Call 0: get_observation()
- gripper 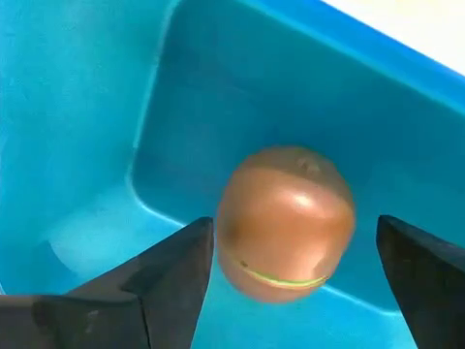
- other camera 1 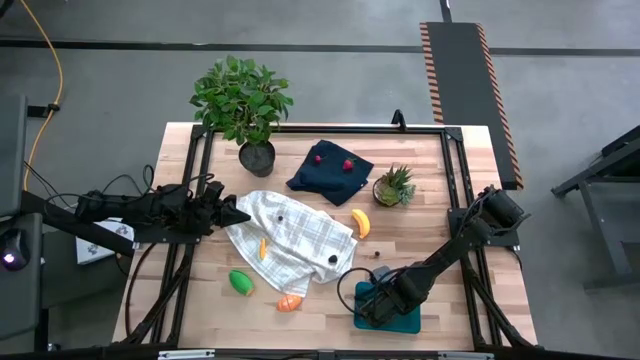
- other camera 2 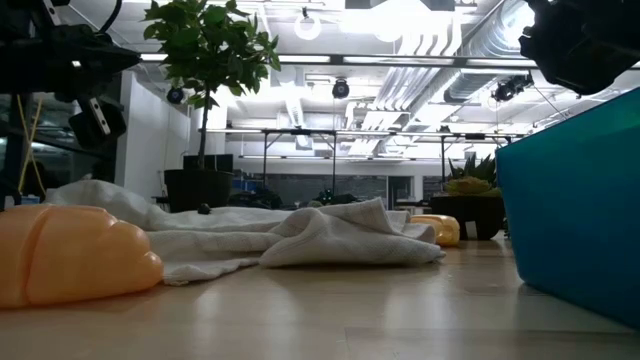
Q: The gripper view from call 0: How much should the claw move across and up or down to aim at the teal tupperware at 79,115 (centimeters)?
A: Left 7.3 centimetres, then up 3.8 centimetres.
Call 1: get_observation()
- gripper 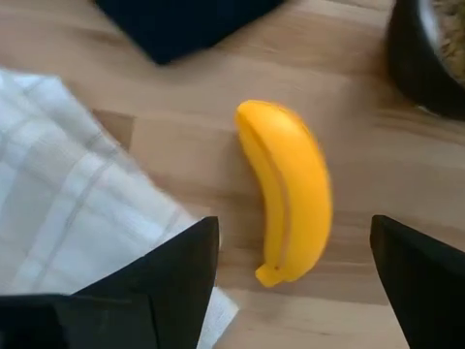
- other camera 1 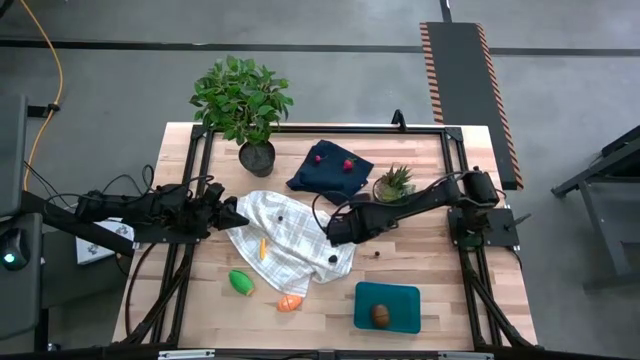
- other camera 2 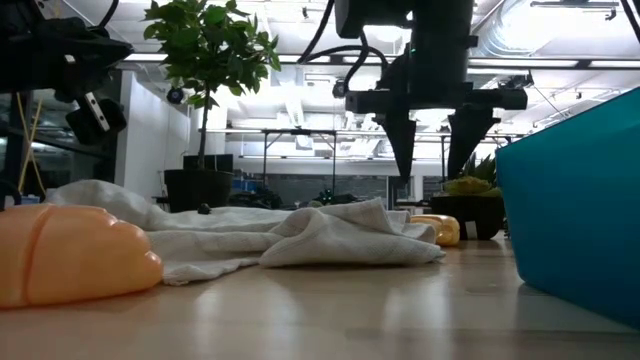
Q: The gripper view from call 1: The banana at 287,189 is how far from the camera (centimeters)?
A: Approx. 15.0 centimetres.
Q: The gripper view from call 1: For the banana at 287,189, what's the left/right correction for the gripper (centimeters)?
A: Left 0.2 centimetres.
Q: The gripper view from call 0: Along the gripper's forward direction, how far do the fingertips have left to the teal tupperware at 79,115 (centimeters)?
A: Approx. 0.8 centimetres.
